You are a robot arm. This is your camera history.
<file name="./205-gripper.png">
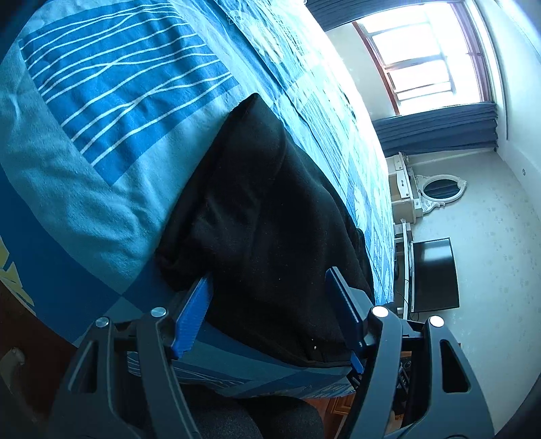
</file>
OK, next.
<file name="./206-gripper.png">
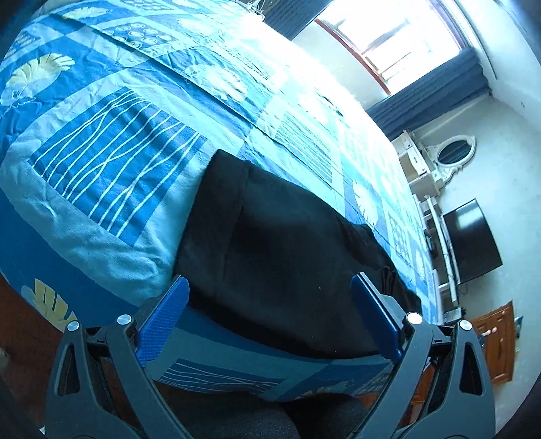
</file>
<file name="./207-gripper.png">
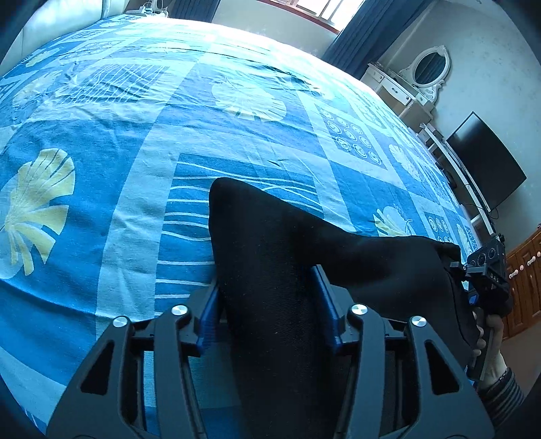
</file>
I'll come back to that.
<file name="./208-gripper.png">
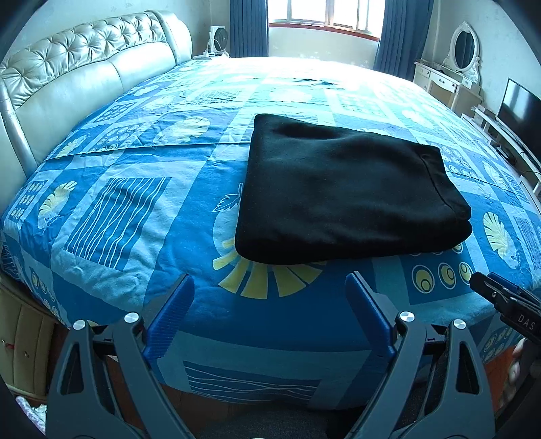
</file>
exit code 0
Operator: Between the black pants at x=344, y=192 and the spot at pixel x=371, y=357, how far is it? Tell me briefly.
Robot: I get 0.168 m.
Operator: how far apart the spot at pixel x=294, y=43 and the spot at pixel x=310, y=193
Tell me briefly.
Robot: roughly 3.129 m
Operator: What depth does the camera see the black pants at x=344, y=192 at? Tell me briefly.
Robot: I'd say 0.196 m.
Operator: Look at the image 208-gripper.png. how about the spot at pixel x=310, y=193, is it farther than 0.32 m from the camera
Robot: No.
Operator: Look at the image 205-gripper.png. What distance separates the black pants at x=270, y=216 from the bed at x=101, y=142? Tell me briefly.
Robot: Approximately 0.115 m.
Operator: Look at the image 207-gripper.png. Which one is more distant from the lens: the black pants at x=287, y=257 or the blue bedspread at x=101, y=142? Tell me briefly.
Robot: That's the blue bedspread.
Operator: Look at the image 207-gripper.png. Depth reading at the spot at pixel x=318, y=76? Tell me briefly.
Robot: That's 0.617 m.
